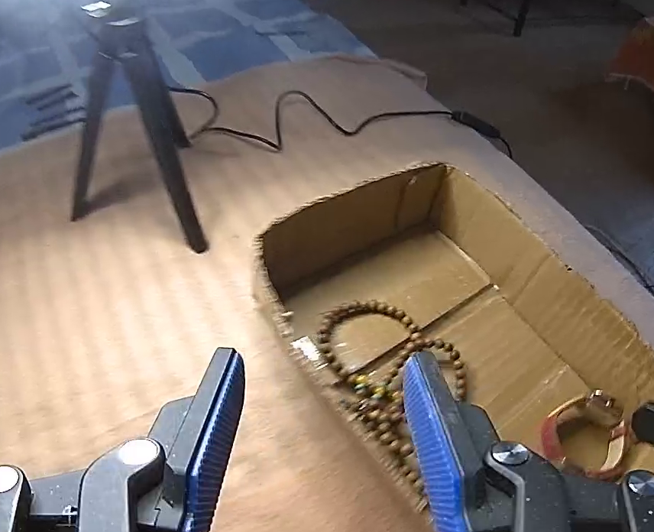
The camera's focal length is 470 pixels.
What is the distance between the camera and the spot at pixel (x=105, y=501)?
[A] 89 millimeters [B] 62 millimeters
B
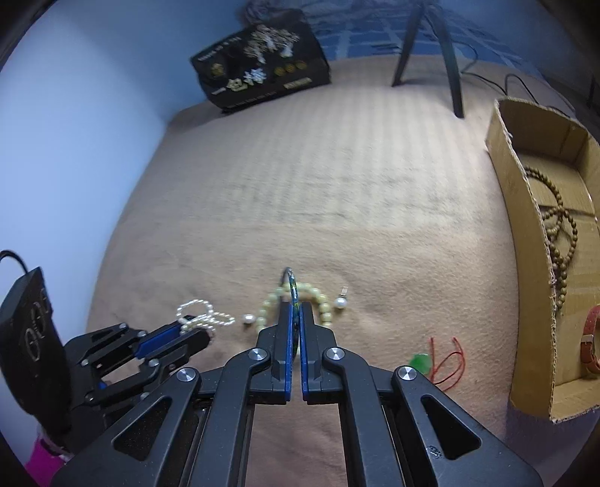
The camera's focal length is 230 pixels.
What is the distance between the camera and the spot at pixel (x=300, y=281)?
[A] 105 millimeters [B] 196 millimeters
B
